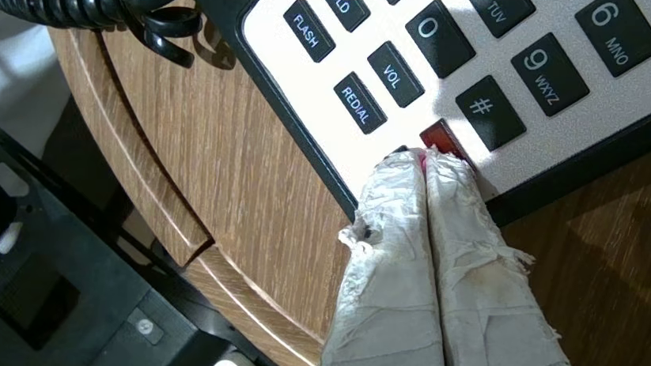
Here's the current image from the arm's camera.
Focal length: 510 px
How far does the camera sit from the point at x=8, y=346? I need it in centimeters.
41.9 centimeters.
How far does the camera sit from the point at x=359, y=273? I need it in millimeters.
89 millimeters.
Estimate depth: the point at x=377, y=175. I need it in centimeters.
11.2 centimeters.
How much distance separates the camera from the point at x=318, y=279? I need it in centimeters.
19.3 centimeters.
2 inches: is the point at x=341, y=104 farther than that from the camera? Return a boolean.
True
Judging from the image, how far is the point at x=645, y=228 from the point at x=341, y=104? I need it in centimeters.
9.5 centimeters.
